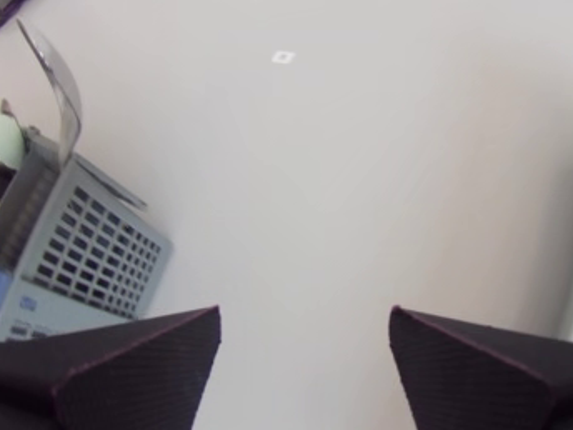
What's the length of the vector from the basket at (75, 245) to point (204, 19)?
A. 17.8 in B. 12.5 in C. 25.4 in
B.
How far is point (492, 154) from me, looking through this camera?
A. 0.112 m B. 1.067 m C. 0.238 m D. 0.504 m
C.
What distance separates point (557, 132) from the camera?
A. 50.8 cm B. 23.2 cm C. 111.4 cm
B.
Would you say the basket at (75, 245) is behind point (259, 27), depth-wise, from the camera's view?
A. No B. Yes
A.
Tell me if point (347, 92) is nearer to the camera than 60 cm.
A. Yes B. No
A.
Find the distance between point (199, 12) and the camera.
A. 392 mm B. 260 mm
A.
